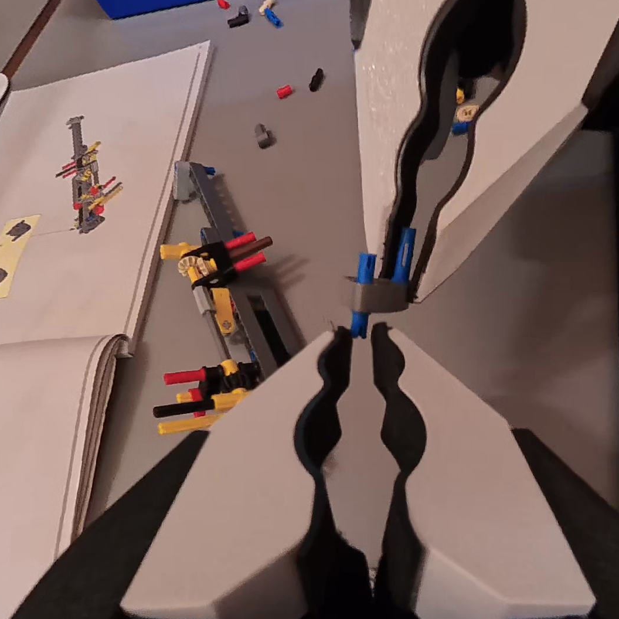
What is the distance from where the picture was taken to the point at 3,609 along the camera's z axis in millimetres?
215

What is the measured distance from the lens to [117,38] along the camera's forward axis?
48.8cm

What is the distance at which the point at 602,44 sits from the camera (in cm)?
11.5

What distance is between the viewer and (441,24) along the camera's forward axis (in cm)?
13.4

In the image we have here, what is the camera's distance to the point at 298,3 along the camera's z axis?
41.6 centimetres

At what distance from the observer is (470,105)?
11.17 inches

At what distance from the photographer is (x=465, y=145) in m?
0.275
